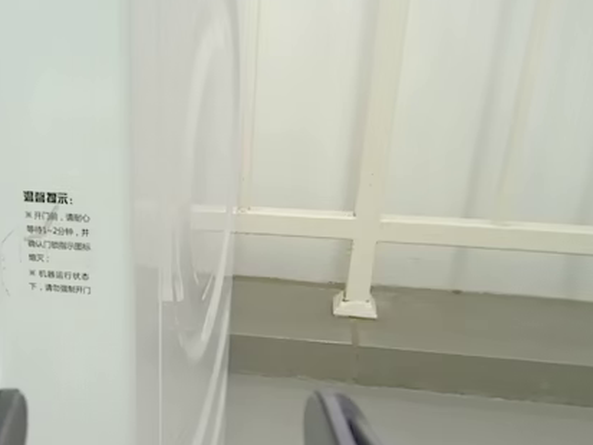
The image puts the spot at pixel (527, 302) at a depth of 1277 mm.
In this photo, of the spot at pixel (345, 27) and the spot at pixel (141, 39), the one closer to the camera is the spot at pixel (141, 39).
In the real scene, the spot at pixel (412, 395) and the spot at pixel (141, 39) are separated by 906 mm, point to point.
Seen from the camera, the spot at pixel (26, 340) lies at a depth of 302 mm.
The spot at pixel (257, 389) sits 1046 mm from the camera.
